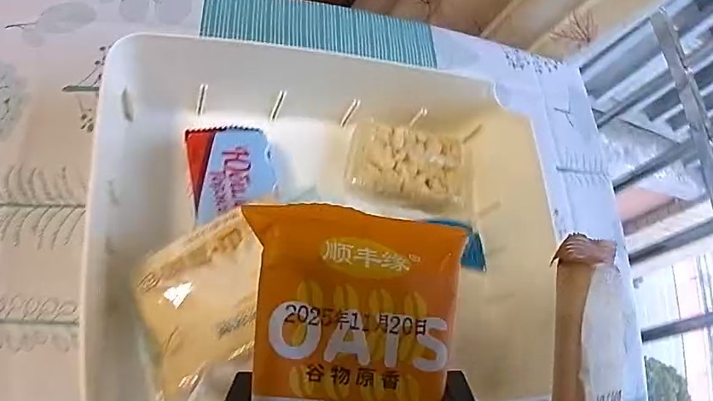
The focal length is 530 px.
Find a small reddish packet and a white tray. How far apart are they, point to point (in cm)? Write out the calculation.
Small reddish packet: at (228, 160), depth: about 34.3 cm
White tray: at (162, 84), depth: about 34.5 cm
Gap across the image: about 7.8 cm
Depth gap = 34.5 - 34.3 = 0.2 cm
Total distance = sqrt(gap across the image^2 + depth gap^2) = sqrt(7.8^2 + 0.2^2) = 7.8 cm
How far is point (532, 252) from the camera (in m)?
0.38
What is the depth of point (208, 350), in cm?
25.3
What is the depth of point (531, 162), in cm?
38.4
